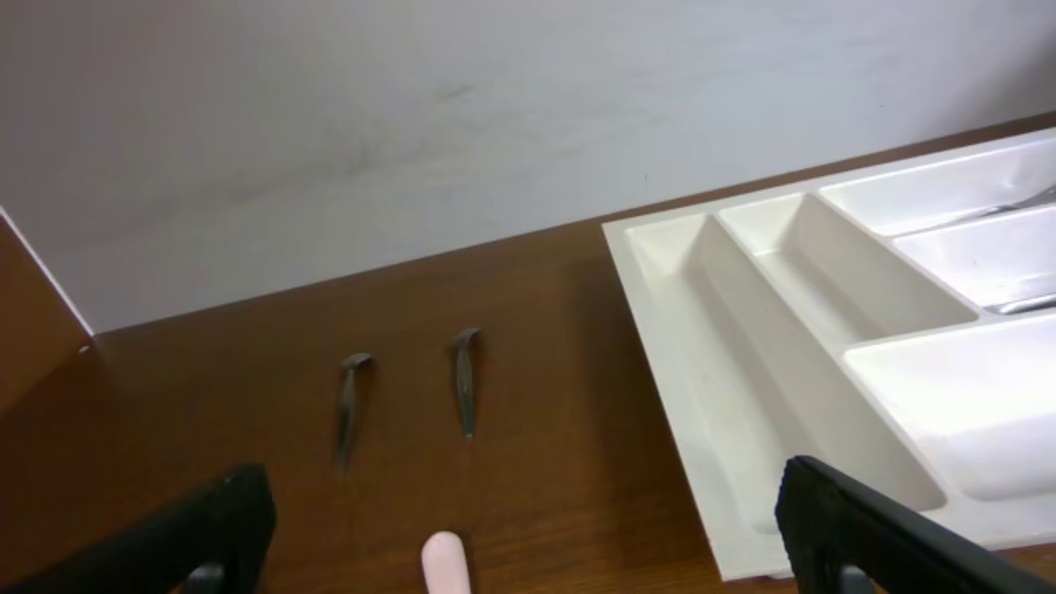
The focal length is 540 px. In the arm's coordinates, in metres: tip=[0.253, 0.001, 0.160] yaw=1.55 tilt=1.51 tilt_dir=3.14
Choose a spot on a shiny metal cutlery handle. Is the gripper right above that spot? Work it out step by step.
Shiny metal cutlery handle: pixel (464, 368)
Going straight down, the gripper lands: below the picture
Error right in the picture ≈ -0.090 m
Error up in the picture ≈ 0.272 m
Picture right, in the arm's axes = (cos(yaw), sin(yaw)) = (cos(1.55), sin(1.55)) = (0.021, 1.000)
Picture up, in the arm's axes = (-sin(yaw), cos(yaw)) = (-1.000, 0.021)
Move = error right * picture right + error up * picture up = -0.090 * (0.021, 1.000) + 0.272 * (-1.000, 0.021) = (-0.274, -0.084) m
Goal = tip + move = (0.253, 0.001) + (-0.274, -0.084) = (-0.021, -0.083) m
Length of the move = sqrt((-0.274)^2 + (-0.084)^2) = 0.287 m
Lined up (within 0.02 m)? 0.287 >= 0.02, so no
